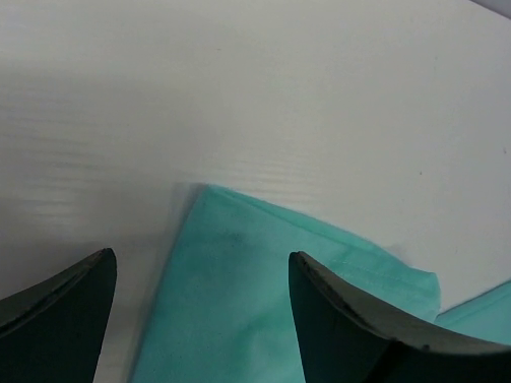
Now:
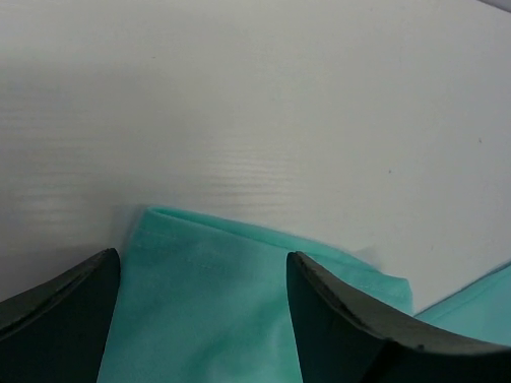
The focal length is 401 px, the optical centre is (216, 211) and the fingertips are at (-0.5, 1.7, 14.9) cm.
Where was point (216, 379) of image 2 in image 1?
[256, 357]
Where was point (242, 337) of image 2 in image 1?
[282, 316]
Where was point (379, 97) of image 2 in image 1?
[408, 102]
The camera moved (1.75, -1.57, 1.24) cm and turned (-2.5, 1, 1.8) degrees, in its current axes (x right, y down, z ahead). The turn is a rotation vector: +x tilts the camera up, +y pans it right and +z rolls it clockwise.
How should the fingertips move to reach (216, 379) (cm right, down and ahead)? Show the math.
In image 1: (256, 357)
Lens distortion: small
Without the rotation = (256, 357) rotated by (2.5, -1, -1.8) degrees = (253, 336)
Disparity in y = 336 - 379 = -43 px
Pixels from centre = 336 - 211 = 125 px
Depth = (focal length * move down - pixels from centre * move ahead) / disparity = (401 * (-1.57) - 125 * 1.24) / (-43) = (-629.57 - 155) / (-43) = -784.57 / (-43) = 18.2 cm
Right of the camera = (x - centre x) * depth / focal length = (216 - 216) * 18.2 / 401 = 0.0 cm
Down from the camera = (y - centre y) * depth / focal length = (379 - 211) * 18.2 / 401 = 7.6 cm
Offset = (right, down, depth) - fingertips = (0.0, 7.6, 18.2) - (-0.5, 1.7, 14.9) = (0.5, 5.9, 3.3) cm
If I closed now, would that point be between the fingertips? no
